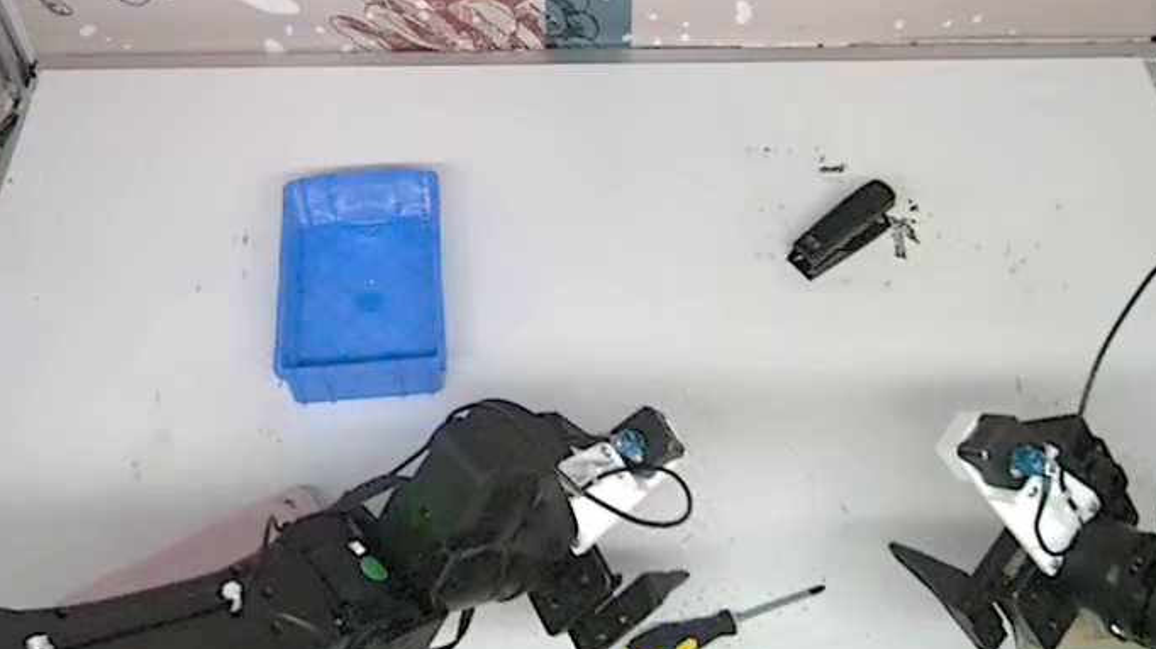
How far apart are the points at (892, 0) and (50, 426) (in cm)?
86.6
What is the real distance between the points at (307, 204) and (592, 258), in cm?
25.5
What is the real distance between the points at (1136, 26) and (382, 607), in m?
1.009
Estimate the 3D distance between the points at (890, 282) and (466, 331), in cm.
36.8
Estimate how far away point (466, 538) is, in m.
0.655
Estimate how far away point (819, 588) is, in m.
0.890
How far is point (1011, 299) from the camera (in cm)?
105.0
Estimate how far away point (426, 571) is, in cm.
64.5
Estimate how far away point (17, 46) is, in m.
1.247
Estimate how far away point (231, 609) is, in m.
0.554
